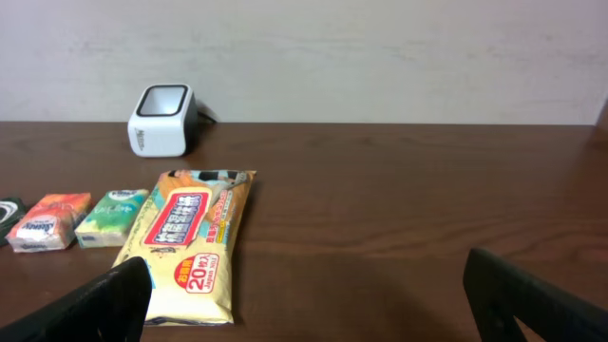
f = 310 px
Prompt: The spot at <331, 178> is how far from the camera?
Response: 44.1 cm

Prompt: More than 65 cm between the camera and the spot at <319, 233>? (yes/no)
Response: no

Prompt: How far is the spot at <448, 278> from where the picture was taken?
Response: 28.9 cm

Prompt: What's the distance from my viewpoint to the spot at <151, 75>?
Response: 57.8 cm

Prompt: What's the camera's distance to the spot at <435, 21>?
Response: 51.3 cm

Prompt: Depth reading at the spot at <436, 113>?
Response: 59.4 cm

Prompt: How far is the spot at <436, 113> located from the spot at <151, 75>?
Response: 54.9 cm

